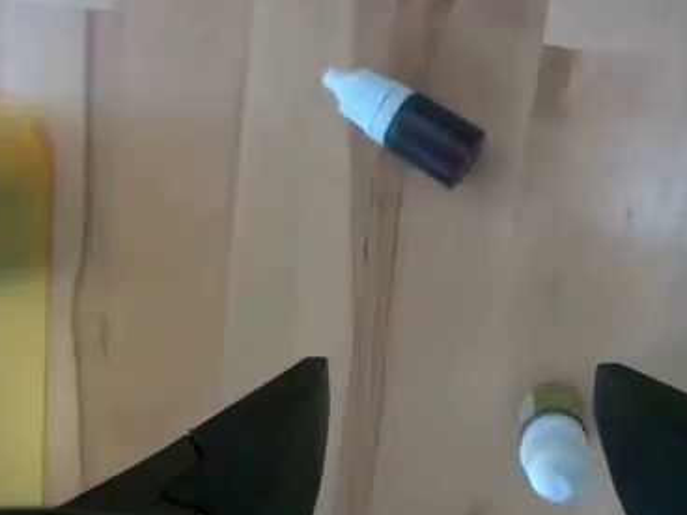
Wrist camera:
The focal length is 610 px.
[request] Seen from the camera, which direction should I sweep my arm to get from the dark white-capped bottle located at (407,122) over to the small white-capped bottle located at (547,446): left or right?
Options: right | left
[reply] right
[request] Starting at the small white-capped bottle located at (547,446) and applying the offset to the dark white-capped bottle located at (407,122) twice, on which side of the dark white-capped bottle located at (407,122) do you land, left or right?
Options: left | right
[reply] left
